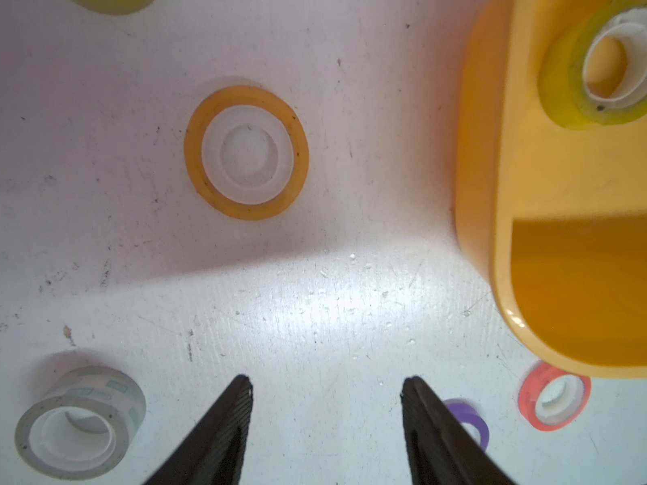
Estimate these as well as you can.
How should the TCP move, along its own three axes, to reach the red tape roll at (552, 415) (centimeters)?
right: 17.2cm; down: 11.5cm; forward: 6.3cm
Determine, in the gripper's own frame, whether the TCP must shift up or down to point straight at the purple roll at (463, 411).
down
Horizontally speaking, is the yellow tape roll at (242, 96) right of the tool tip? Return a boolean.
false
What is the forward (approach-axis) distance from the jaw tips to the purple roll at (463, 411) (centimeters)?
5.2cm
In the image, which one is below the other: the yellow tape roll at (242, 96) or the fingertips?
the fingertips
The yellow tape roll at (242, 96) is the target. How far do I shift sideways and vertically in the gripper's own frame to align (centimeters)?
left: 3.5cm; up: 8.7cm
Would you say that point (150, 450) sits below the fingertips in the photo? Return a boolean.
true
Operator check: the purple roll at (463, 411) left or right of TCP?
right
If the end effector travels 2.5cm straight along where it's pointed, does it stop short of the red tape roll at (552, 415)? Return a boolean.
true
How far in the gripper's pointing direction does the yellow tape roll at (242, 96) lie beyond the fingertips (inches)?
2.6in
